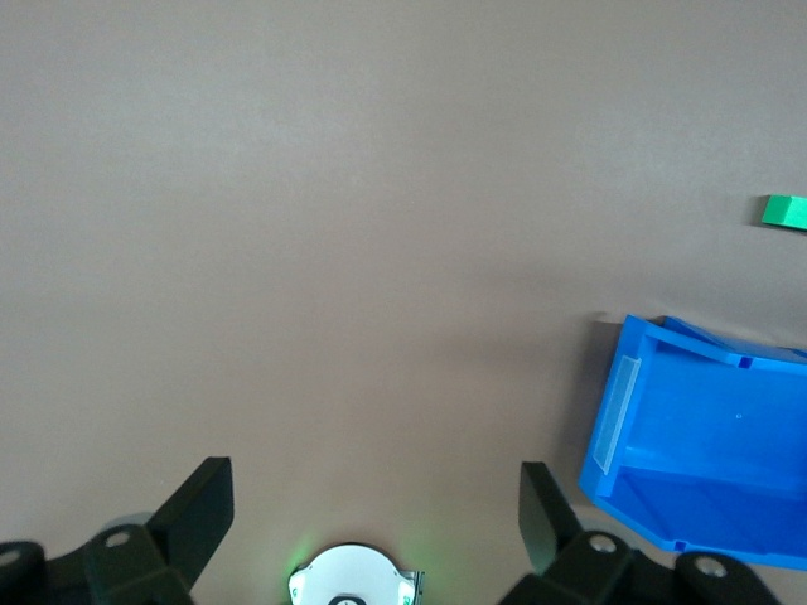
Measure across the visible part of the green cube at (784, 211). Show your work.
Real size ≈ 3.7 cm
Endpoints: (783, 227), (787, 196)
Apparent size = sqrt((787 - 783)^2 + (227 - 196)^2) = 31 px
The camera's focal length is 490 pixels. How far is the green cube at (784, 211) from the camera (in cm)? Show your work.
Depth = focal length * real size / apparent size = 490 * 3.7 / 31 = 58.5 cm
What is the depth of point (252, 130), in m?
0.583
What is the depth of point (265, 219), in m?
0.605
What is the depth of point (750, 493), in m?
0.664
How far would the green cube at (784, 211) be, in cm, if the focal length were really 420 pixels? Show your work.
Depth = focal length * real size / apparent size = 420 * 3.7 / 31 = 50.1 cm
